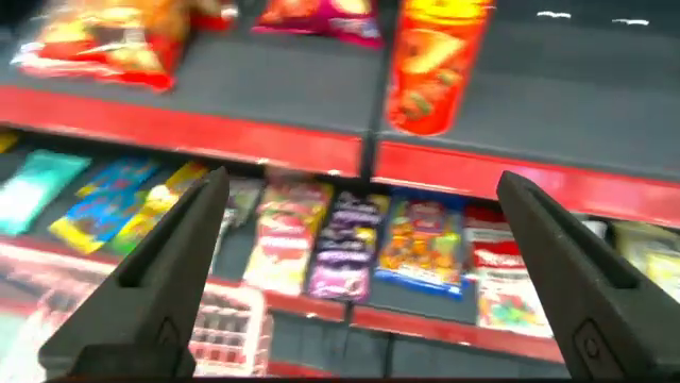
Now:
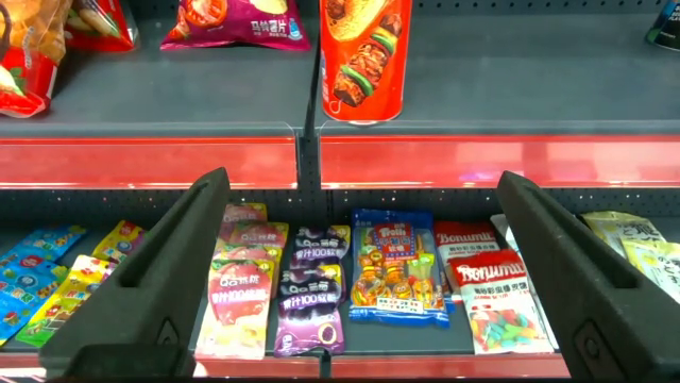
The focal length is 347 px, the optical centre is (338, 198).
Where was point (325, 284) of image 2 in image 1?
[358, 244]
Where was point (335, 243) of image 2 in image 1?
[371, 209]
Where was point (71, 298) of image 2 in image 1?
[149, 219]
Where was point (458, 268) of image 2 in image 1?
[477, 251]
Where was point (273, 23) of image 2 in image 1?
[351, 22]
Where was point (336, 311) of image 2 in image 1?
[364, 269]
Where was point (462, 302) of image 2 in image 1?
[475, 281]
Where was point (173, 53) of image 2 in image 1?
[261, 35]
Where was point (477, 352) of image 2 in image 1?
[480, 325]
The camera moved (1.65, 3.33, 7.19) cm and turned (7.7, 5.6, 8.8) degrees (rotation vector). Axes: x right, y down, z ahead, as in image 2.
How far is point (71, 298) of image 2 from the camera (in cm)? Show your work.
Same point in image 1: (149, 219)
Lens distortion: small
Corrected for the turn = (149, 219) rotated by (-7.7, -5.6, -8.8) degrees = (107, 303)
Parallax in x = 107 − 71 = 36 px
Pixels from centre = 107 − 338 = -231 px
Depth = (focal length × move right − pixels from centre × move ahead) / parallax = (347 × 1.65 − (-231) × 7.19) / 36 = (572.55 − (-1660.89)) / 36 = 2233.44 / 36 = 62.0 cm
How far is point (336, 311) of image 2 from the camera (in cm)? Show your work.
Same point in image 1: (364, 269)
Lens distortion: small
Corrected for the turn = (364, 269) rotated by (-7.7, -5.6, -8.8) degrees = (345, 316)
Parallax in x = 345 − 336 = 9 px, too small to triangulate
Estimated depth ≈ 57.7 cm
